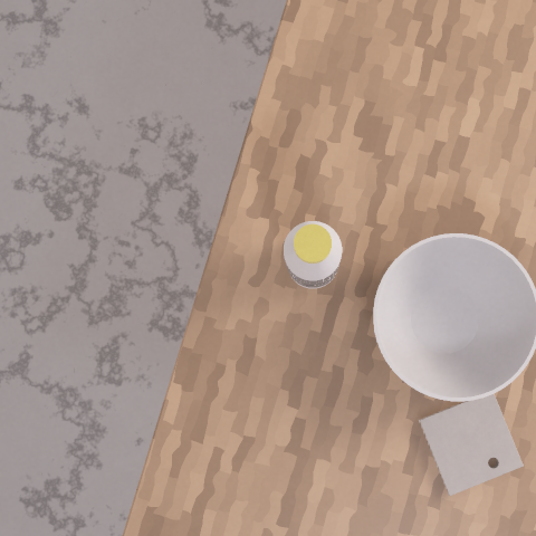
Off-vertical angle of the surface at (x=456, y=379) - 35 degrees
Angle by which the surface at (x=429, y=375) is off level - 55 degrees
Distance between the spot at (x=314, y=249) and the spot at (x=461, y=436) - 0.253 m
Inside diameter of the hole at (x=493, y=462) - 0.010 m
